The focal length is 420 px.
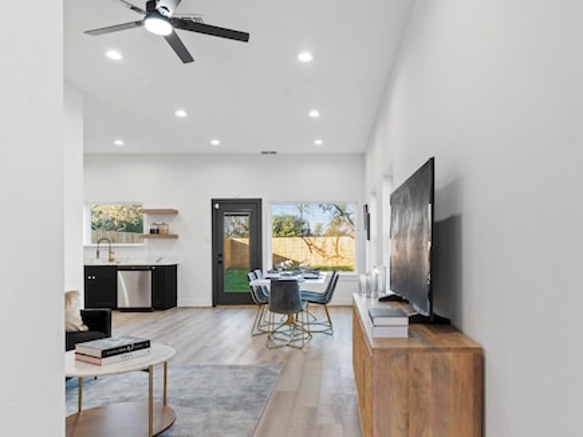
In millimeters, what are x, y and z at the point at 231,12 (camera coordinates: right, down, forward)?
(-472, -1681, 3659)

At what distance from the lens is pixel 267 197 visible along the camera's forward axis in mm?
8684

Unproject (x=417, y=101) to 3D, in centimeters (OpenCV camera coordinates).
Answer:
(97, -90, 320)

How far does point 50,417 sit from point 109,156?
9.07 metres

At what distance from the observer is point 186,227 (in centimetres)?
886

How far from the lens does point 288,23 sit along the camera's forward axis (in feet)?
12.2

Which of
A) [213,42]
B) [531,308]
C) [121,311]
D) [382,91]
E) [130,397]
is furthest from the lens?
[121,311]

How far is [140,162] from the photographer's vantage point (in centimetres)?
915

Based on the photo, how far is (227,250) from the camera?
8.80m

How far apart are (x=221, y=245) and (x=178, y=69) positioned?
451 cm

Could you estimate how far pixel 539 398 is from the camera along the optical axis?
1.22m

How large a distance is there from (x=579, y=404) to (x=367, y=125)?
5.94 meters

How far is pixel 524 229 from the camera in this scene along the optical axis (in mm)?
1348

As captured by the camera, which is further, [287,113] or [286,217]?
[286,217]

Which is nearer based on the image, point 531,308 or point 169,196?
point 531,308

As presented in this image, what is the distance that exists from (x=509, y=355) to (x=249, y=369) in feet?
10.1

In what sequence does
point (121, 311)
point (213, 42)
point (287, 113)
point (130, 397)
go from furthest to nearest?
point (121, 311)
point (287, 113)
point (213, 42)
point (130, 397)

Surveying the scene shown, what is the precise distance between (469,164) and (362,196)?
6500 mm

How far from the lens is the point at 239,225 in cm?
881

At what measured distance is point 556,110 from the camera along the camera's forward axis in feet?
3.85

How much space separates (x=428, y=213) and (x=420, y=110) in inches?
52.8

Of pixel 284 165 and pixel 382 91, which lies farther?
pixel 284 165

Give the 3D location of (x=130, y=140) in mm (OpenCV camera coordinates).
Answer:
(-2816, -1379, 8053)
